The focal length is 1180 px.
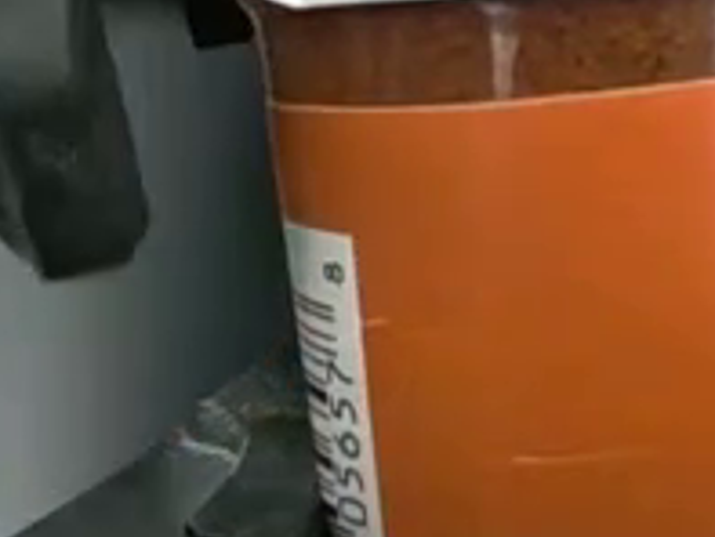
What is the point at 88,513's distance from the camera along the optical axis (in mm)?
68

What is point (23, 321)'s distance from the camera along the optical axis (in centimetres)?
36.5

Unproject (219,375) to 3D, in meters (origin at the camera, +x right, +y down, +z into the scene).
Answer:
(-0.038, 0.030, 0.356)

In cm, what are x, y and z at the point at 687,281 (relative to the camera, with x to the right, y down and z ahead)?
(1.6, 0.1, 5.6)

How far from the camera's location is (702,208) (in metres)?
0.06

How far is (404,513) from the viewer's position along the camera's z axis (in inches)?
2.49

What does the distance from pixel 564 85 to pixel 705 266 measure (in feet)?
0.04

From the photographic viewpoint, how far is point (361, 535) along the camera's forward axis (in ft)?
0.22

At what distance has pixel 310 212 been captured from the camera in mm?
65

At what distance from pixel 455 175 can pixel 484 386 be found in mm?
10

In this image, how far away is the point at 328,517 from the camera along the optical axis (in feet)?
0.23

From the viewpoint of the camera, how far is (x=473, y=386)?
5.9 centimetres

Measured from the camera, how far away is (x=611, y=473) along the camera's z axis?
0.06m

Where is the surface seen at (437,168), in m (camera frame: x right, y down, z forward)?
(0.004, -0.005, 0.057)
